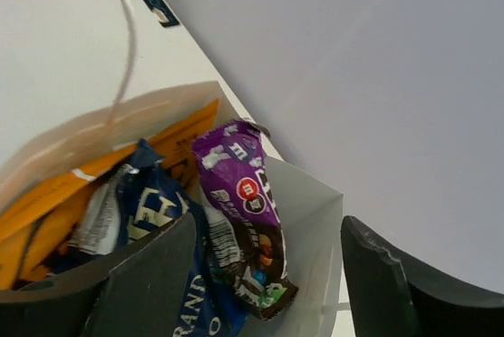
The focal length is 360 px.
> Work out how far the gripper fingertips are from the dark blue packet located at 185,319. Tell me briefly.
Estimated at 6.7 centimeters.
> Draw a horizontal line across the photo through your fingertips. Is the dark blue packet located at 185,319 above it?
No.
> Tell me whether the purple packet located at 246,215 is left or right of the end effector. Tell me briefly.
Left!
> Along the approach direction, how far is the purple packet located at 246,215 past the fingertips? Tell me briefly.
It's 2.0 centimeters.
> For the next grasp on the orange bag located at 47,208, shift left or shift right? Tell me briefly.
Left, that's it.
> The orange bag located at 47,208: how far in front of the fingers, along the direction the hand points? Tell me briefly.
0.6 centimeters along the approach axis.
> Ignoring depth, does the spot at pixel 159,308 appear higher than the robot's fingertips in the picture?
No.
